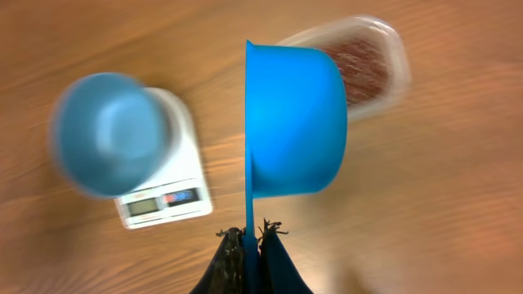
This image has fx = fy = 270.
Q: Teleop here, how wide is the deep round blue bowl located at <109, 139> so I can set the jaws, in cm? Number only.
A: 16.0
Q: Need depth of the deep round blue bowl located at <109, 139> from the camera. [cm] Number only.
A: 42.1
Q: Kindly provide the distance between the deep round blue bowl located at <109, 139> and the scale located at <172, 198>. [cm] Number only.
A: 13.7
